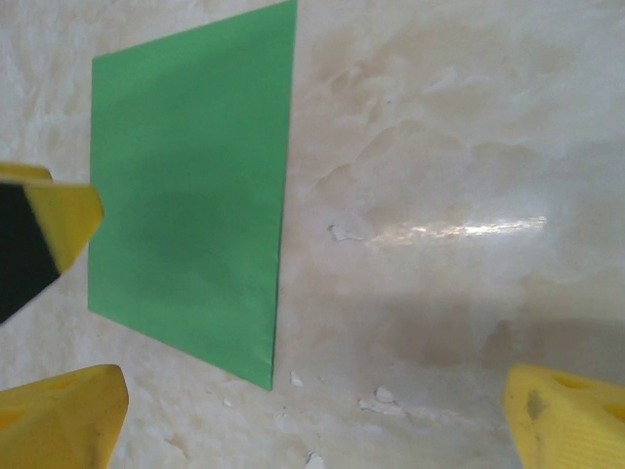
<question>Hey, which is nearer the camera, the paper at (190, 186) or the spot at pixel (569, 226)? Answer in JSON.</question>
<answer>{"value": "spot at pixel (569, 226)"}</answer>
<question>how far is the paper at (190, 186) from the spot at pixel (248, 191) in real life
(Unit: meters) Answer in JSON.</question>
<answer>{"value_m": 0.048}</answer>
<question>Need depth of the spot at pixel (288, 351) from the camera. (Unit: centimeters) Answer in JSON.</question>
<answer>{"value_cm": 19.4}</answer>
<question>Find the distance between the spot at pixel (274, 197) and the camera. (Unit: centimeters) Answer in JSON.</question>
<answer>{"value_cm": 19.5}</answer>
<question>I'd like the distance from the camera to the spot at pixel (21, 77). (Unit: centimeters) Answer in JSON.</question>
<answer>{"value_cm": 36.6}</answer>
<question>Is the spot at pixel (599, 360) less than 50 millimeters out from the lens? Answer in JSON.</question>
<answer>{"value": false}</answer>
